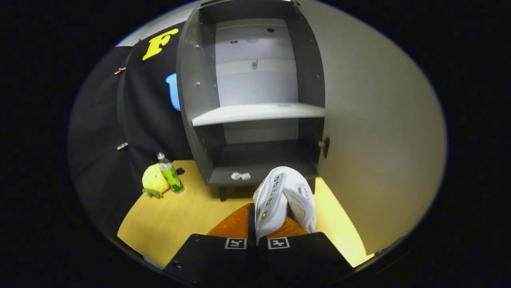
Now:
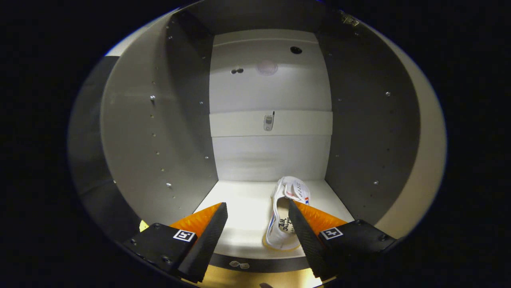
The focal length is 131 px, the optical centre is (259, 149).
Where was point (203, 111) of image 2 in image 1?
[212, 63]
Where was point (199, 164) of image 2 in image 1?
[211, 88]
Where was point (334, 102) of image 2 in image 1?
[295, 54]
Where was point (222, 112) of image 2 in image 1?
[223, 63]
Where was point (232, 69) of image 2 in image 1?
[230, 41]
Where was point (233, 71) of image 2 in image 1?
[231, 42]
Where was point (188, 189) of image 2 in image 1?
[205, 97]
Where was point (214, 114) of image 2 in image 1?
[219, 64]
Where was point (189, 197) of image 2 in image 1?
[205, 101]
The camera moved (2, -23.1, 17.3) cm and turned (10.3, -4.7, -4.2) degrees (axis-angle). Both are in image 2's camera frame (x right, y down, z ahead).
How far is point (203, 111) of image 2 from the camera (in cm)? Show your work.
Match in image 1: (212, 63)
Lens distortion: too large to triangulate
Depth by eye ≈ 30.8 cm
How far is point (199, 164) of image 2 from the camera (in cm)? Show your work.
Match in image 1: (211, 88)
Lens distortion: too large to triangulate
Depth by eye ≈ 29.3 cm
